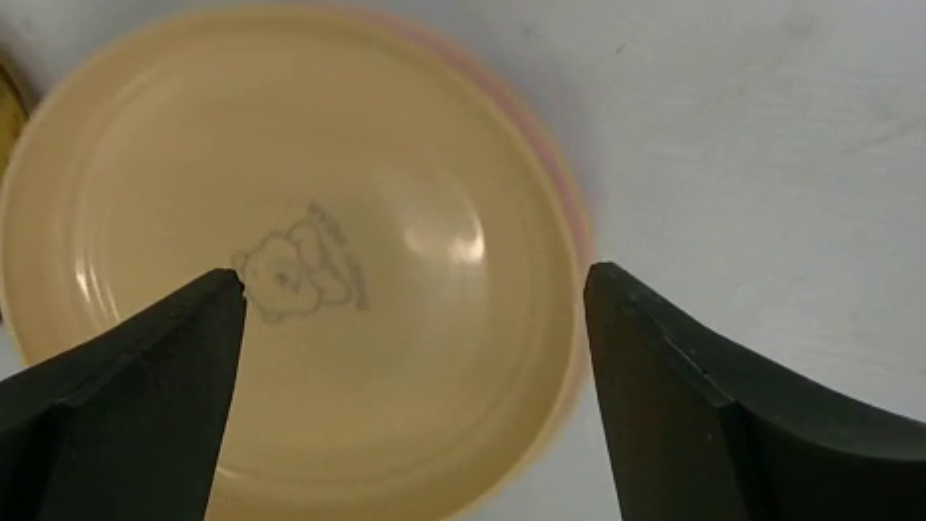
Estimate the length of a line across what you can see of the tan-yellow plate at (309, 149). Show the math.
Physical size ~ 19.6 cm
Edge pixels: (90, 61), (522, 464)
Size in the image = sqrt((522 - 90)**2 + (464 - 61)**2) = 591 px
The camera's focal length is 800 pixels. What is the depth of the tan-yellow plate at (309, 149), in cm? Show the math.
Depth = focal length * physical size / size in the image = 800 * 19.6 / 591 = 26.5 cm
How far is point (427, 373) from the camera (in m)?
0.286
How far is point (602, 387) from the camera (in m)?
0.135
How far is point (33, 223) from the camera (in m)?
0.271
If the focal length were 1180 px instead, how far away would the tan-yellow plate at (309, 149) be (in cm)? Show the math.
Depth = focal length * physical size / size in the image = 1180 * 19.6 / 591 = 39.1 cm
